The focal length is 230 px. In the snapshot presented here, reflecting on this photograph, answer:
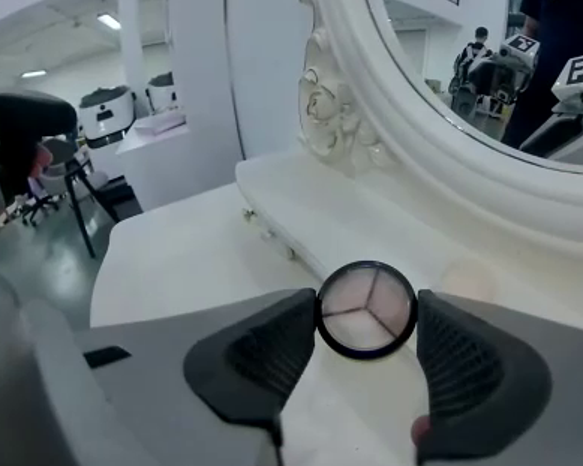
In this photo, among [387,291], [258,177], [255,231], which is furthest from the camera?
[255,231]

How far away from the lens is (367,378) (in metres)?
0.20

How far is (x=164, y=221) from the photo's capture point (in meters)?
0.47

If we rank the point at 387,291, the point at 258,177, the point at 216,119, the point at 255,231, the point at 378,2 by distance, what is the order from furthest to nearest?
the point at 216,119 > the point at 255,231 > the point at 258,177 > the point at 378,2 > the point at 387,291

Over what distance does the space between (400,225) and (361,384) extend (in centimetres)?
16.6

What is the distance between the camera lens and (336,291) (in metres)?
0.11

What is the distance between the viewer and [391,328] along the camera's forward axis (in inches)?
3.89

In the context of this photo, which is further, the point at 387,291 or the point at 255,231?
the point at 255,231

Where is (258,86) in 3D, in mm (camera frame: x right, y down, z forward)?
(-138, -477, 678)

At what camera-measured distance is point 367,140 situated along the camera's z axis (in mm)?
241

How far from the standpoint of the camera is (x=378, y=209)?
0.25 metres

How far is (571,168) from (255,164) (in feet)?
1.38

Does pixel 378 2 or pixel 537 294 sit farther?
pixel 378 2

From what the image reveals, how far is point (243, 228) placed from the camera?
0.42 m

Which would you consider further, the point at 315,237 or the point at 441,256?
the point at 315,237

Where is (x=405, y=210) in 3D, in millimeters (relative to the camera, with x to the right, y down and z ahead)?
(129, -22, 237)

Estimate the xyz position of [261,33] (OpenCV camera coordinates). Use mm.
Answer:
(-127, -548, 511)

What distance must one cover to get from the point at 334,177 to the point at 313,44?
194 millimetres

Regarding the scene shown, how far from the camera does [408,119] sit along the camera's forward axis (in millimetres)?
160

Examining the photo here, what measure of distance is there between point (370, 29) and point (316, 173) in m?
0.21

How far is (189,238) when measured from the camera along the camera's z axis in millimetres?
417

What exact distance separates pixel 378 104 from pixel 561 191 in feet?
0.57

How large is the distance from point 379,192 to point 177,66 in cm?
114.9
